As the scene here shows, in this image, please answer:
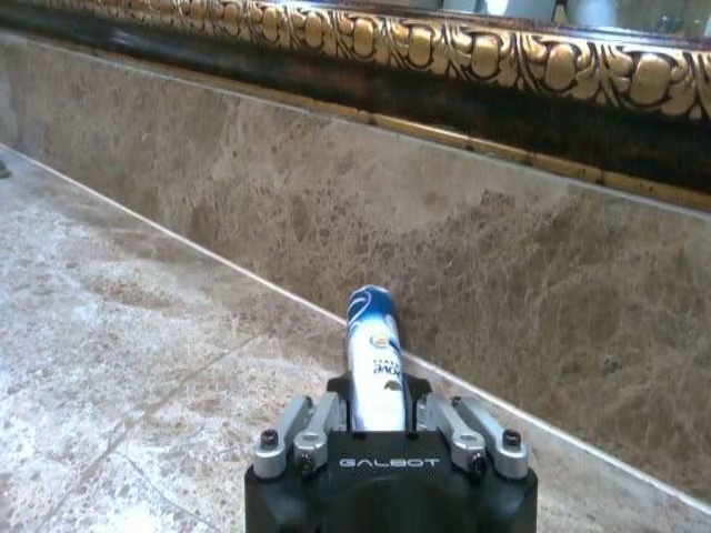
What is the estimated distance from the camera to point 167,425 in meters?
0.21

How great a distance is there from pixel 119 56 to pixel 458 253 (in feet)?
1.26

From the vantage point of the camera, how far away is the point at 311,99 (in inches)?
10.99

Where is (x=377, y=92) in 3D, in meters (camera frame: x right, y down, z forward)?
(0.013, -0.093, 0.248)

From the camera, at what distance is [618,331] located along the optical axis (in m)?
0.21

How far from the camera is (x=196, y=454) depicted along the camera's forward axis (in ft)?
0.64

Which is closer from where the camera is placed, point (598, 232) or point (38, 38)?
point (598, 232)

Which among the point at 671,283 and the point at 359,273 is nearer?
the point at 671,283

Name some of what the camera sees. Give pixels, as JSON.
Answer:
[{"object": "blue-capped white tube", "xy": [374, 358]}]

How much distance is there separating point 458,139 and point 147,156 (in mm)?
333

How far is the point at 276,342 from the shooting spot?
0.28m

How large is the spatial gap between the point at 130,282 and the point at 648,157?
37.8cm

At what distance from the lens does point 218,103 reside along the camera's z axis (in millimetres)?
324

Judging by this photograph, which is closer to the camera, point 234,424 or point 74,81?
point 234,424

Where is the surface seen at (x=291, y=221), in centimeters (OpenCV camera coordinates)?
(-5.7, -3.4, 31.2)

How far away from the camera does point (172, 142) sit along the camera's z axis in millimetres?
365

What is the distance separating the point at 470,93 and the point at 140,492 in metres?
0.24

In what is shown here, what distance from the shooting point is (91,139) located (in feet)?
1.42
